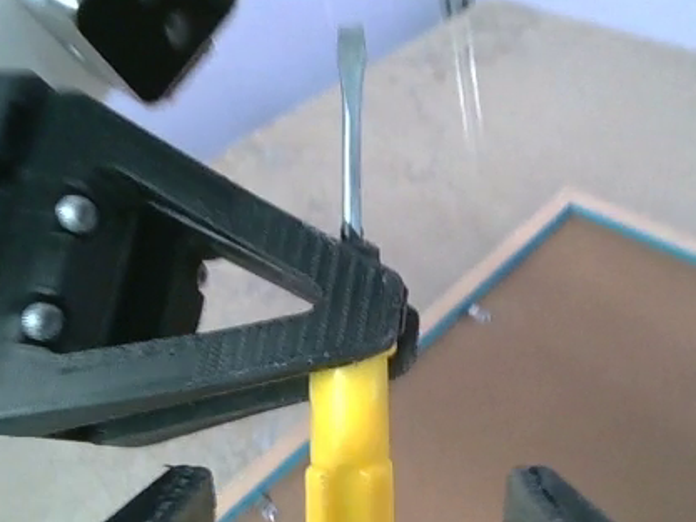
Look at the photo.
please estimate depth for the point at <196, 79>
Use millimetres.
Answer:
Depth: 660 mm.
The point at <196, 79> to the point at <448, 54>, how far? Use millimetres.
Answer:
They're about 264 mm apart.
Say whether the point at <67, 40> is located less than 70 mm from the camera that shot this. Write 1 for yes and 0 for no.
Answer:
0
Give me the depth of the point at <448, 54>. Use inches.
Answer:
That's 27.5 in.
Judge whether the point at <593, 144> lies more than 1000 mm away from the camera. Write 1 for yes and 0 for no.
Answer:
0
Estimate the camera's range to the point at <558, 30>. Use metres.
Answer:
About 0.681 m from the camera.
